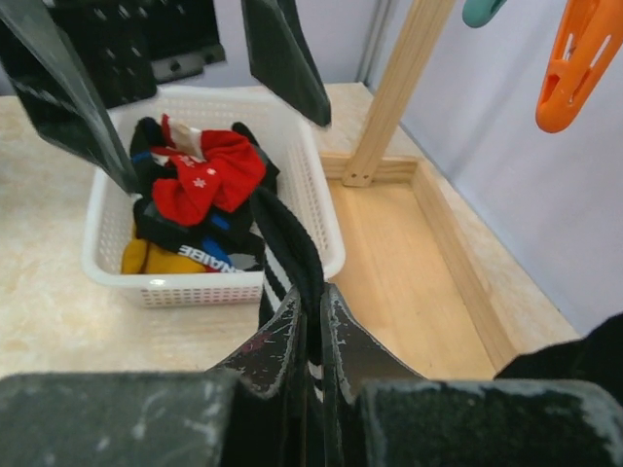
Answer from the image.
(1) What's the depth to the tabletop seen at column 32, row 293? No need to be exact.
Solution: Around 48 centimeters
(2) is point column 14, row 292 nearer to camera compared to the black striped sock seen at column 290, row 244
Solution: No
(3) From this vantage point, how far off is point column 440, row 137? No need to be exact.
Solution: Around 82 centimeters
